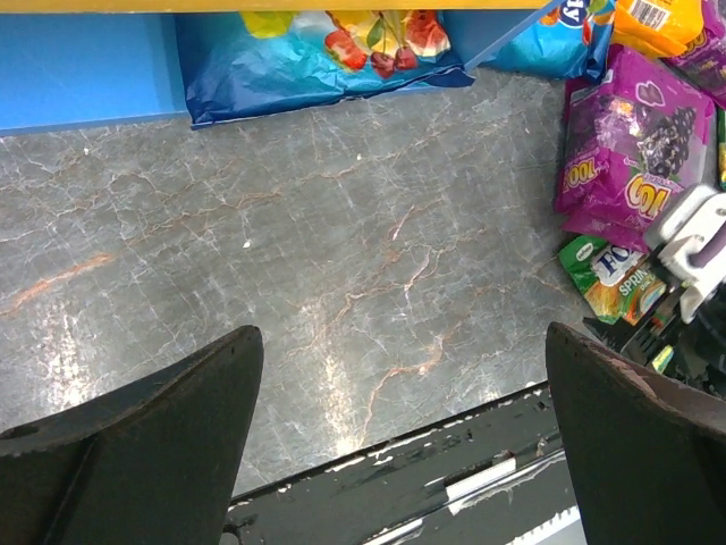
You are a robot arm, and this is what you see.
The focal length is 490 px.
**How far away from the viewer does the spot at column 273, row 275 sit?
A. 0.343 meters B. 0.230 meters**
A

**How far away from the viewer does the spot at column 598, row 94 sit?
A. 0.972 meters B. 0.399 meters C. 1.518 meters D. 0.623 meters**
B

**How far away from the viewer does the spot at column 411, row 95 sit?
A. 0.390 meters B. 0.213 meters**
A

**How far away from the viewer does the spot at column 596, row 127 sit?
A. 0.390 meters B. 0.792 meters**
A

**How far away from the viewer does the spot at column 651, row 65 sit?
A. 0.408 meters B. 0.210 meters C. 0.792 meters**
A

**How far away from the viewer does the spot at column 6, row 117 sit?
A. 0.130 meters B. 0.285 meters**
B

